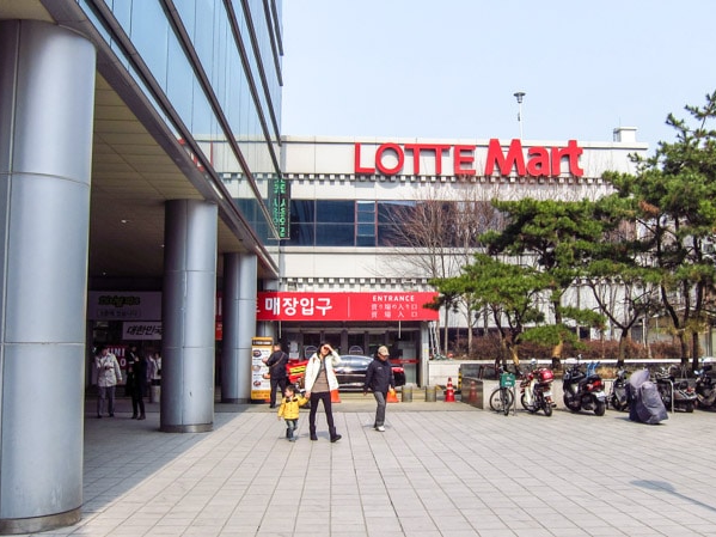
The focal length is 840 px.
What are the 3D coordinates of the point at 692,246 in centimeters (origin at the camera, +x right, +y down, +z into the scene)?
(900, -58, 2204)

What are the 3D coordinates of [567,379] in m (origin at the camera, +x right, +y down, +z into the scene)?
(5.30, 2.82, 20.93)

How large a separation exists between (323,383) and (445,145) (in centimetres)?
2382

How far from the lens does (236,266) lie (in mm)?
24182

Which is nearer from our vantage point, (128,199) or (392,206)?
(128,199)

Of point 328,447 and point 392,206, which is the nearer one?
point 328,447

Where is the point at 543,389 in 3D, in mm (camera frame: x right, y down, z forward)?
(4465, 2911, 19940)

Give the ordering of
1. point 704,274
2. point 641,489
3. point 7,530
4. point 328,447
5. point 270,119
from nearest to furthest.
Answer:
point 7,530 < point 641,489 < point 328,447 < point 704,274 < point 270,119

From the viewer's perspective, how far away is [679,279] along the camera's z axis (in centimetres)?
2085

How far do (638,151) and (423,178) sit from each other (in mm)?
10201

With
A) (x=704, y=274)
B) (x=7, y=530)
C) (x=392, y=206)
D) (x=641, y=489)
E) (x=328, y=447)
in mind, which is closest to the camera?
(x=7, y=530)

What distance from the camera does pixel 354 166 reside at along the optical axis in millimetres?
36407

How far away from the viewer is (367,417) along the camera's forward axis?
64.2 feet

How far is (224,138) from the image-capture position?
17.3 metres

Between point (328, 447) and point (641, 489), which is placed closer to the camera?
point (641, 489)

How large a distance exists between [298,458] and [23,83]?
6.95 m

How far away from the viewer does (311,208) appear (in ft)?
118

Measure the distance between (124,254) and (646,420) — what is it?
1519 centimetres

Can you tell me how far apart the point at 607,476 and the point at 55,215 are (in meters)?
7.23

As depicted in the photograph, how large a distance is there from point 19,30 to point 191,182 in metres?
6.78

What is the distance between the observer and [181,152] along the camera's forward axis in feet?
41.2

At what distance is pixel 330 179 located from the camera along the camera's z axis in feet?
119

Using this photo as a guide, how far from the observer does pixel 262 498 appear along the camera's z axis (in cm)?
929
